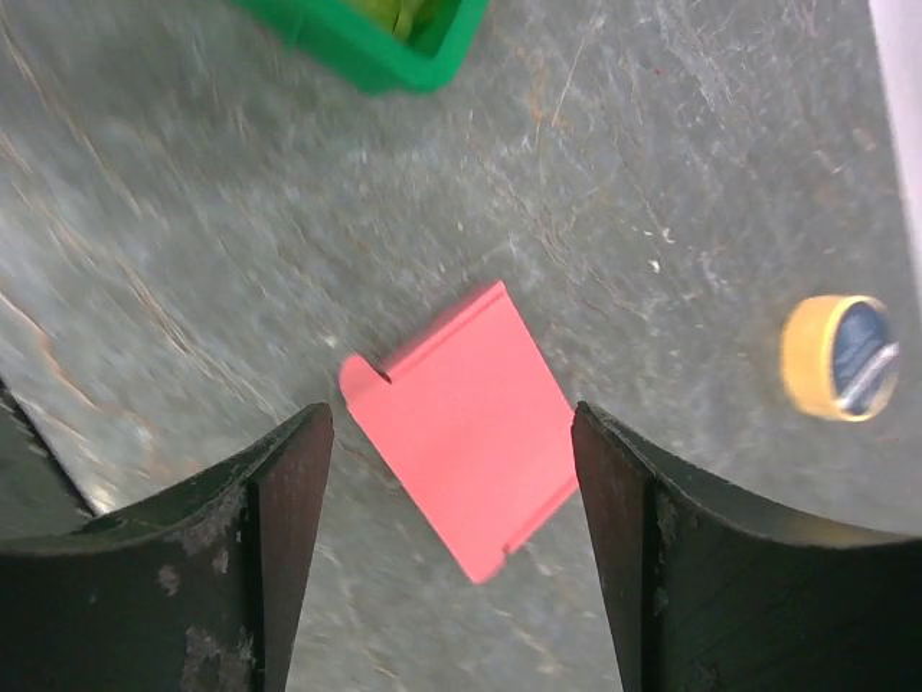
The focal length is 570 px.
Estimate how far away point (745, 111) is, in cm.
43.0
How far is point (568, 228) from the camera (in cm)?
35.2
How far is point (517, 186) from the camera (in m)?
0.33
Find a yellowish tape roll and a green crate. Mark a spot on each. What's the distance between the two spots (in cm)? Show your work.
Yellowish tape roll: pixel (840, 349), depth: about 44.0 cm
Green crate: pixel (350, 43), depth: about 22.2 cm
Offset in the image plane: about 36.6 cm
Depth offset = 44.0 - 22.2 = 21.8 cm
Straight-line distance = sqrt(offset in the image plane^2 + depth offset^2) = sqrt(36.6^2 + 21.8^2) = 42.6 cm
